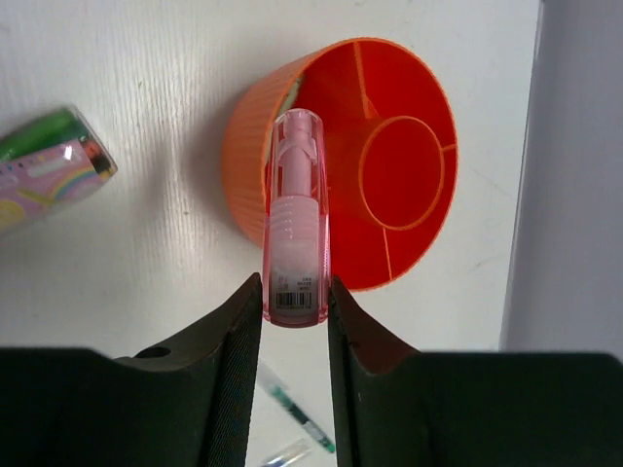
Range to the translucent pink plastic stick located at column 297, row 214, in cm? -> Estimated at 14.0 cm.
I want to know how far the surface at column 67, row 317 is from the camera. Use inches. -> The surface at column 67, row 317 sits about 9.5 in away.
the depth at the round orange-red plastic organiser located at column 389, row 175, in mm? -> It's 253 mm away.
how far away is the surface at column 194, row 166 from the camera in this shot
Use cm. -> It's about 26.3 cm away.
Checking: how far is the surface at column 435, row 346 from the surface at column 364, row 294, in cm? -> Best guess: 14.0 cm.
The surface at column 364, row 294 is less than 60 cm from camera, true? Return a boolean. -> true
